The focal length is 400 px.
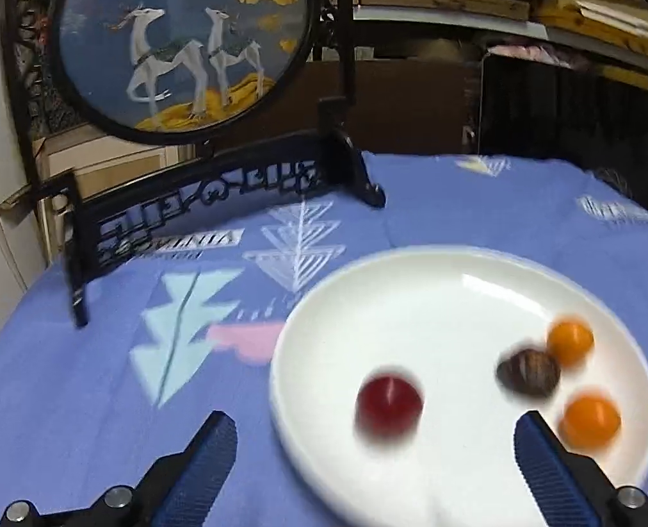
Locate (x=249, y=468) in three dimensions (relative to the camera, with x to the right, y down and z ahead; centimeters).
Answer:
(-4.7, 11.9, 20.8)

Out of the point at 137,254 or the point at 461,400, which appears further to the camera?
the point at 137,254

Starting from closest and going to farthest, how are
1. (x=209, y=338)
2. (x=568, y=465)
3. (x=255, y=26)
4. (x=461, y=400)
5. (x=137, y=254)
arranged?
(x=568, y=465), (x=461, y=400), (x=209, y=338), (x=255, y=26), (x=137, y=254)

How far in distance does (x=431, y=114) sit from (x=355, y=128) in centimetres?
23.7

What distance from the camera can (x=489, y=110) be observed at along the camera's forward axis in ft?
3.423

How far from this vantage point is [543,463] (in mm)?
80

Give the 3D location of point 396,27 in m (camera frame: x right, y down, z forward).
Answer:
(0.198, -0.750, 1.070)

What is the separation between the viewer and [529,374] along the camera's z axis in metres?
0.216

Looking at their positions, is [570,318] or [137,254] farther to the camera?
[137,254]

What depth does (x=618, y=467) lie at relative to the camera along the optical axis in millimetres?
154

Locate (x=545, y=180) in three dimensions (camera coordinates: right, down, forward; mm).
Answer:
(349, -144, 554)

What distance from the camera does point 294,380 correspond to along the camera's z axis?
22.9cm

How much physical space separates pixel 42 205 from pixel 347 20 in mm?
1236

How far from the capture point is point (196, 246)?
44.1cm

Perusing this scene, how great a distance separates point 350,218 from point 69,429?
1.224ft

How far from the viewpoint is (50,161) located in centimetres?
111.6

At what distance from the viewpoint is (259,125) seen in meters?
1.153

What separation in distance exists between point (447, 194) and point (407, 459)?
40.4 cm

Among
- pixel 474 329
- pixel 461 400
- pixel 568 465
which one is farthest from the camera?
pixel 474 329

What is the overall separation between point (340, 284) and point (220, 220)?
0.788 ft

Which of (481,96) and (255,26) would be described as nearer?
(255,26)

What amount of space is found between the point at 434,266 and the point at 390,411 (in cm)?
16.4

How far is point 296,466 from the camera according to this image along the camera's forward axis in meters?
0.207
